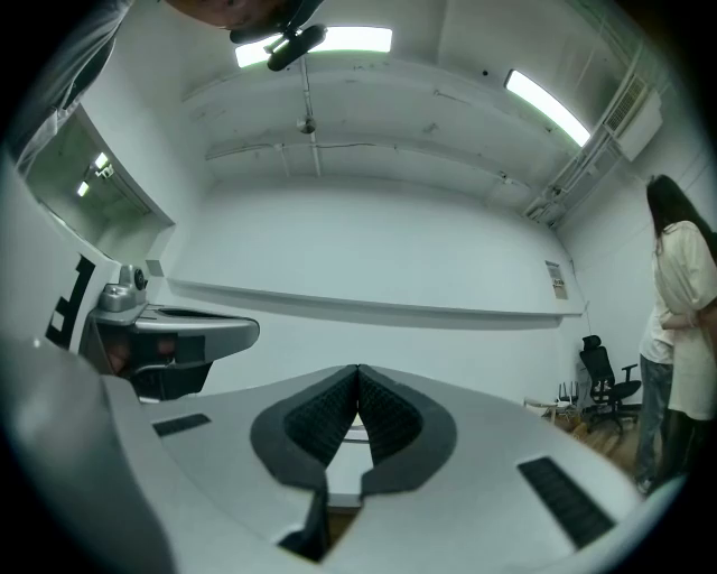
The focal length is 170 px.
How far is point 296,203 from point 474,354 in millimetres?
2214

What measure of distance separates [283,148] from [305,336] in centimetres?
186.5

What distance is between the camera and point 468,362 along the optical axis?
3.963 feet

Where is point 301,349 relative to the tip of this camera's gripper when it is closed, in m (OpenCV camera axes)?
(-0.438, 0.441, 1.109)

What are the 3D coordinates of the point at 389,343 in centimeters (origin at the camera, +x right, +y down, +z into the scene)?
(23.0, 45.6, 126.4)

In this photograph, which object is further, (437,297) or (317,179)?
(317,179)

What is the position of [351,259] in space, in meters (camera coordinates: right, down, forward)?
(-0.070, -0.209, 1.366)

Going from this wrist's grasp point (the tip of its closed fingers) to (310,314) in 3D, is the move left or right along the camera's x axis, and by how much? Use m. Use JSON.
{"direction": "left", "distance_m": 0.387}

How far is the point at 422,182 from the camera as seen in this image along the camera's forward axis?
1769 mm

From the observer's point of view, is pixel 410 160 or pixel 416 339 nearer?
pixel 416 339

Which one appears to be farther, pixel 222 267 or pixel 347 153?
pixel 347 153

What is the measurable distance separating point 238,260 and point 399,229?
150.6 cm

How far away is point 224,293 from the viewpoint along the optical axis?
4.388 ft

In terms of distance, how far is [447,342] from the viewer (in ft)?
4.176

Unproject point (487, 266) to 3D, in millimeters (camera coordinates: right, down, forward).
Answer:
(1247, -184, 1409)

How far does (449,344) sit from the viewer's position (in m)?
1.266

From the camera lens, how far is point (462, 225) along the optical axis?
1.579 meters

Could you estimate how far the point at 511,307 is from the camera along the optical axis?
125.9 centimetres

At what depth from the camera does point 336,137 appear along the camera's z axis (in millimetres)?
1442

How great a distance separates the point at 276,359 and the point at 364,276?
0.955 m

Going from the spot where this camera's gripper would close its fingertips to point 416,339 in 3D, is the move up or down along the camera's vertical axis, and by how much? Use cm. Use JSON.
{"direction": "down", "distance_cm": 38.0}

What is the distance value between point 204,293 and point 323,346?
1.319m

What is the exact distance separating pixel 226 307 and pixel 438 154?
255.9 centimetres

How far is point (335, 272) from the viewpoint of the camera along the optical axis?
1319mm

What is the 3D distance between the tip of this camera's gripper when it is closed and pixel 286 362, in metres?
1.317
